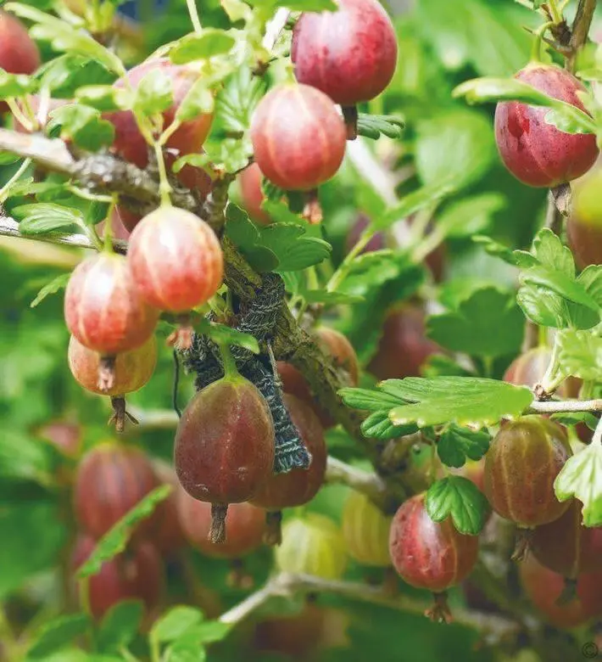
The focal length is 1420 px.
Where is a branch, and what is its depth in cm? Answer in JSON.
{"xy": [362, 596], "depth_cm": 35.3}
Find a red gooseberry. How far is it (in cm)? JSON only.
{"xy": [225, 446], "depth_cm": 25.6}
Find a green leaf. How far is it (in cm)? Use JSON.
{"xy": [454, 401], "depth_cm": 25.7}
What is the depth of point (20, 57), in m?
0.313
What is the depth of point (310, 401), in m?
0.300
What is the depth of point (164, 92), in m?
0.228
